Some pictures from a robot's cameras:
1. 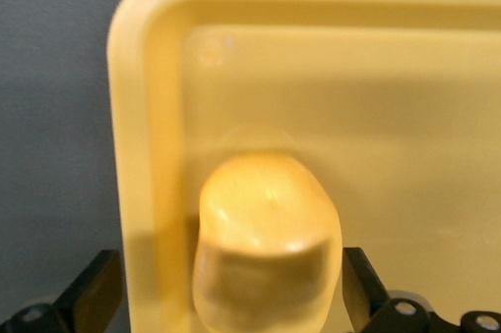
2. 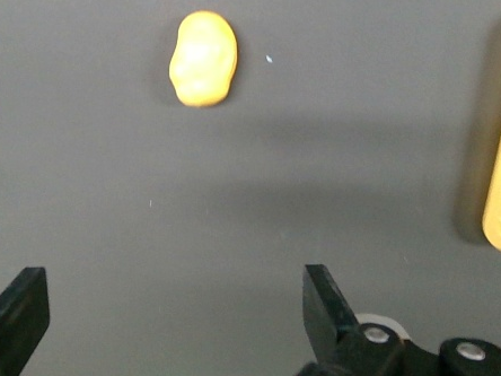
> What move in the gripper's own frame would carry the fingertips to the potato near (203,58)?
right by 0.4 in / up by 4.2 in / forward by 10.7 in
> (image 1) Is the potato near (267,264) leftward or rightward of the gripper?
right
